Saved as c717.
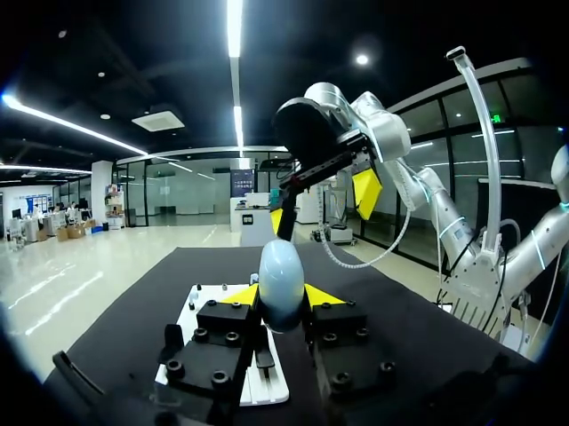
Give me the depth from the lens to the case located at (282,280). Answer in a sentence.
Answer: The photo places the case located at (282,280) at a depth of 0.09 metres.
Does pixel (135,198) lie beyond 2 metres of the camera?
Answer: Yes
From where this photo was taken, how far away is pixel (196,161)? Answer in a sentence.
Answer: The estimated depth of pixel (196,161) from the camera is 4.80 metres.
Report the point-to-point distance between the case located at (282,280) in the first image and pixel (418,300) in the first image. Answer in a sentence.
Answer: A straight line from the case located at (282,280) in the first image to pixel (418,300) in the first image would be 0.38 metres long.
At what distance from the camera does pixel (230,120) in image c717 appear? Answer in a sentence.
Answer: The camera sees pixel (230,120) in image c717 at a depth of 3.54 metres.
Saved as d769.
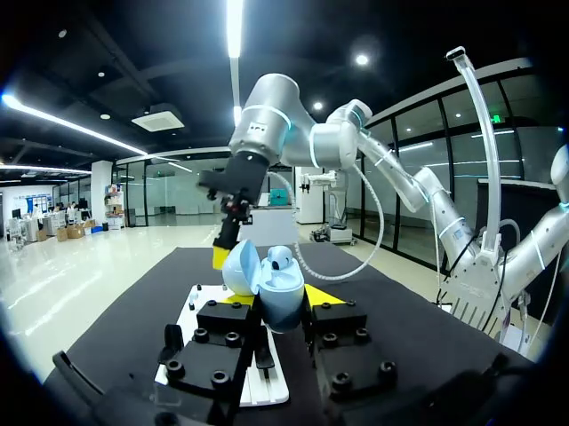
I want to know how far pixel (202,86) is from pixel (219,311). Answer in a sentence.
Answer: Measured point to point, pixel (202,86) and pixel (219,311) are 3.32 metres apart.
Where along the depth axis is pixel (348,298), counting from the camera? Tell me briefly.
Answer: Measured from the camera, pixel (348,298) is 0.36 metres away.
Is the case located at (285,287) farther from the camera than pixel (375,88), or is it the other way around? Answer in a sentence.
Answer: When the case located at (285,287) and pixel (375,88) are compared by camera distance, the farther is pixel (375,88).
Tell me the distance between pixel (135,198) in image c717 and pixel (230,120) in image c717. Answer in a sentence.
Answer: The real-world distance between pixel (135,198) in image c717 and pixel (230,120) in image c717 is approximately 3.92 metres.
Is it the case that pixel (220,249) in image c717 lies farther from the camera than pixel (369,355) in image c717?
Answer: Yes
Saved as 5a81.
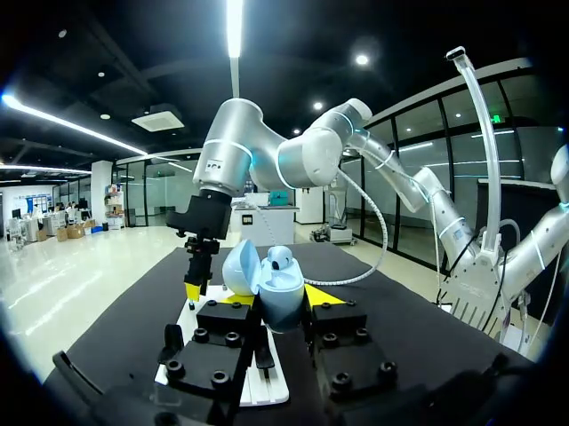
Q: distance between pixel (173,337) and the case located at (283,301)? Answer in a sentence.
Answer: The vector from pixel (173,337) to the case located at (283,301) has a length of 0.21 metres.
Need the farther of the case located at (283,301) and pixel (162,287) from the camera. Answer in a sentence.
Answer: Of the case located at (283,301) and pixel (162,287), the more remote from the camera is pixel (162,287).
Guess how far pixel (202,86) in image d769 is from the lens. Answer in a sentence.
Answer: Pixel (202,86) in image d769 lies at roughly 2.25 metres from the camera.
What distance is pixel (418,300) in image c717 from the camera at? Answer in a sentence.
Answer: The distance between the camera and pixel (418,300) in image c717 comes out to 0.30 metres.
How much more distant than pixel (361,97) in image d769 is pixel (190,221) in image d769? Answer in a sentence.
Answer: From the camera, pixel (190,221) in image d769 is more distant than pixel (361,97) in image d769 by 2.05 metres.
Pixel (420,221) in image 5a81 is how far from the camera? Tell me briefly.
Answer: The scene depth at pixel (420,221) in image 5a81 is 2.33 metres.
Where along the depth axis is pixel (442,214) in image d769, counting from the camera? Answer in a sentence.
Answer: The scene depth at pixel (442,214) in image d769 is 0.48 metres.
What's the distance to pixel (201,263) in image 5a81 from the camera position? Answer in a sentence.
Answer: Pixel (201,263) in image 5a81 lies at roughly 0.28 metres from the camera.
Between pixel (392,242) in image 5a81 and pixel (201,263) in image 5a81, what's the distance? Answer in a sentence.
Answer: The vector from pixel (392,242) in image 5a81 to pixel (201,263) in image 5a81 has a length of 3.13 metres.
